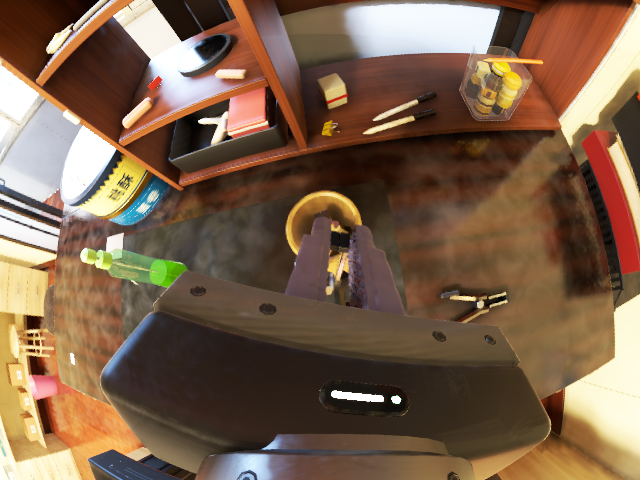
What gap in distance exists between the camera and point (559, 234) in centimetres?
32.9

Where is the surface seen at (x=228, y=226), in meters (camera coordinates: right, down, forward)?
(-0.162, -0.024, 0.444)

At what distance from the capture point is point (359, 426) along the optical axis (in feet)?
0.131

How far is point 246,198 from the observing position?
45.1 centimetres

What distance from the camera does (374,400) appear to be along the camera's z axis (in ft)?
0.148

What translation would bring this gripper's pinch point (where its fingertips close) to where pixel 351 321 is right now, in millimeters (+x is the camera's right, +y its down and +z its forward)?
(-5, 25, -115)

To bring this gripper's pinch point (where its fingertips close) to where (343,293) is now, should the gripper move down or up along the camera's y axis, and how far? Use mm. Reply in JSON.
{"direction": "down", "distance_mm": 48}

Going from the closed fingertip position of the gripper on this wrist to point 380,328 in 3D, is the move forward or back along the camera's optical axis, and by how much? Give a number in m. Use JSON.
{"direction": "back", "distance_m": 0.116}

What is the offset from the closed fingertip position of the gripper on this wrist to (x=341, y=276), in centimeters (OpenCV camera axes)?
(0.3, 3.1, 2.3)

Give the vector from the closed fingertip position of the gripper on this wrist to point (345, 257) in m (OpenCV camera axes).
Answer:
(0.004, 0.015, 0.000)

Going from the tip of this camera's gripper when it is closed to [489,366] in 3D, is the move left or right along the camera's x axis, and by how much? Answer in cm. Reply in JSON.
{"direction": "right", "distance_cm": 3.4}

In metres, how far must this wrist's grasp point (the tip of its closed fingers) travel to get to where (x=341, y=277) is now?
0.039

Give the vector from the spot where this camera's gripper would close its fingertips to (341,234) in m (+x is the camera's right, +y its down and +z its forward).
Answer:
(0.001, -0.002, 0.003)

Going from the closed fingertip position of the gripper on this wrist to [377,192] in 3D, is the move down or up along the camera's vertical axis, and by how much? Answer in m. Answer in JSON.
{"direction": "up", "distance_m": 0.074}

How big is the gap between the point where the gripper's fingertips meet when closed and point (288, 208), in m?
0.259

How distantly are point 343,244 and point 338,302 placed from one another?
7.2 cm

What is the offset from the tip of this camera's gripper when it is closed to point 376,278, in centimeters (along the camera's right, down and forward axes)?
(1.1, 2.0, -7.0)

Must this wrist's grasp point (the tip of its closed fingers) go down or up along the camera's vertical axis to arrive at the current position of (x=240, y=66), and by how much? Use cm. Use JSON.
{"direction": "up", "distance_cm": 22.7}
